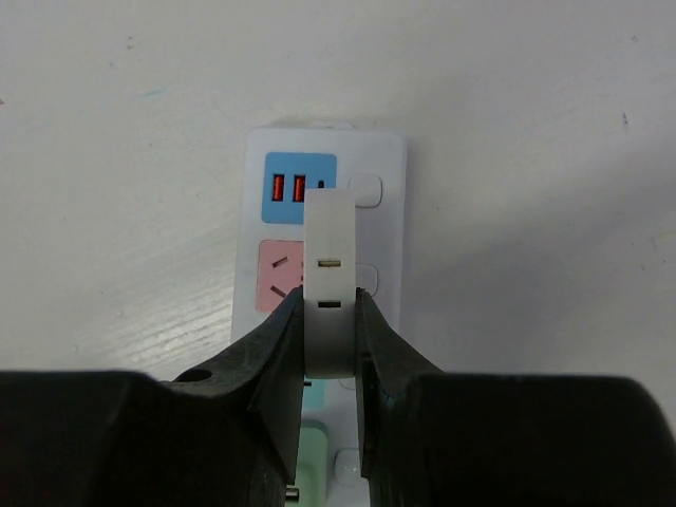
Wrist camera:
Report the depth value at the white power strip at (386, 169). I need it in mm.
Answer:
I'd estimate 194 mm.
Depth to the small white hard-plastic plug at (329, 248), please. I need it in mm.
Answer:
The depth is 135 mm.
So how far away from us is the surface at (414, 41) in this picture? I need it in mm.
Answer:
228 mm, roughly.
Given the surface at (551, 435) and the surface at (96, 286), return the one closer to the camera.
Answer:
It's the surface at (551, 435).
